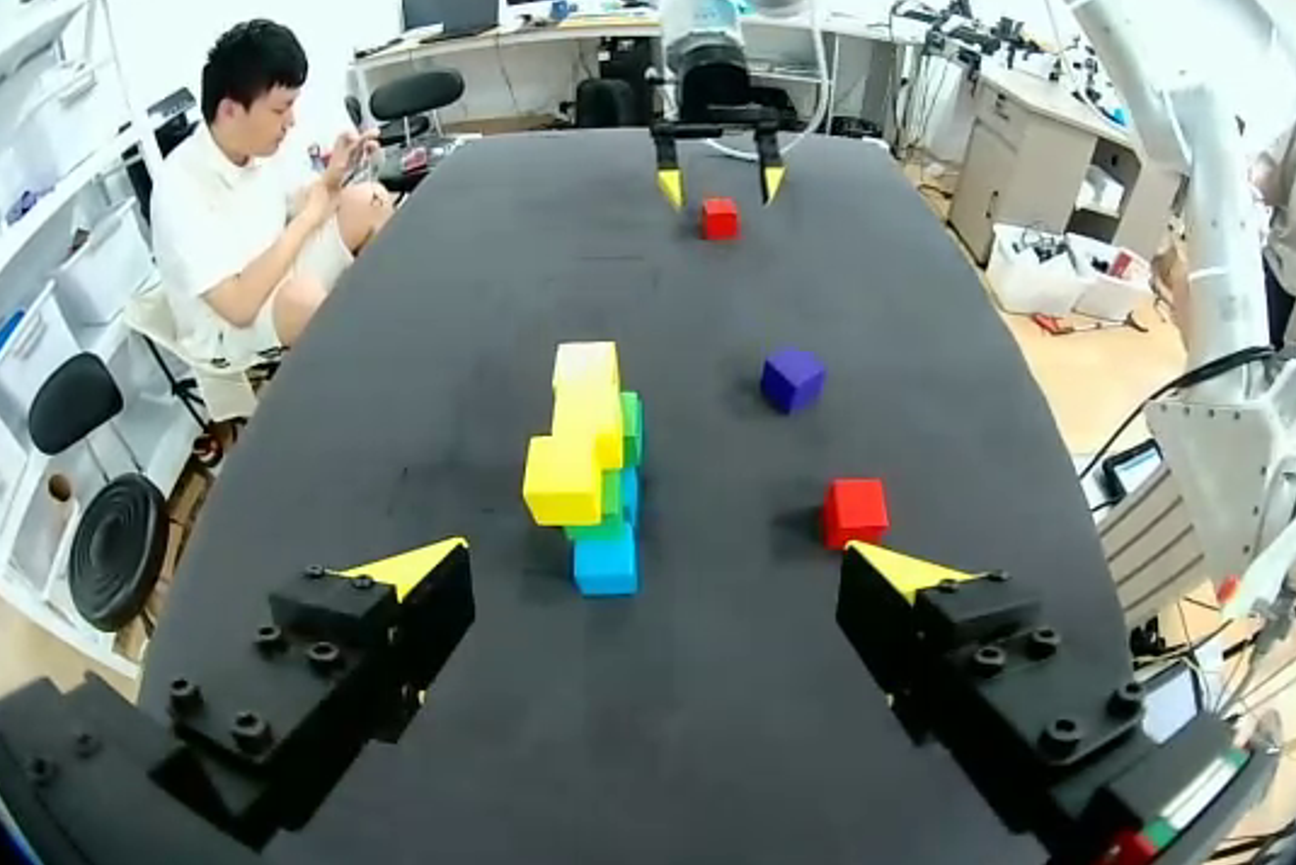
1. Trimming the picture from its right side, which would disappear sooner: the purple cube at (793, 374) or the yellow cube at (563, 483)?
the purple cube
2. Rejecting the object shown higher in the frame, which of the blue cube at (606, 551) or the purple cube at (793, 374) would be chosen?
the blue cube
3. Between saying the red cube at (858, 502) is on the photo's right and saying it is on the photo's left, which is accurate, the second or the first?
the first
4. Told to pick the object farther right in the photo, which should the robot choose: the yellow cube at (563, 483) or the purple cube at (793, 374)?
the purple cube
